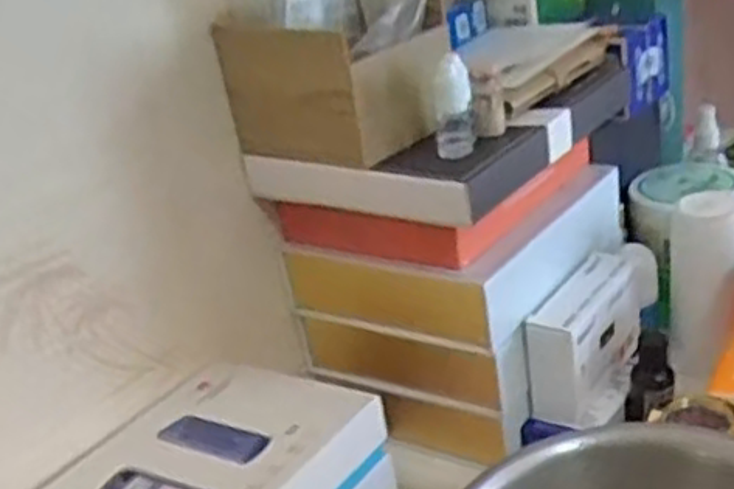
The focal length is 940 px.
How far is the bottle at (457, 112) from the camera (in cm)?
55.4
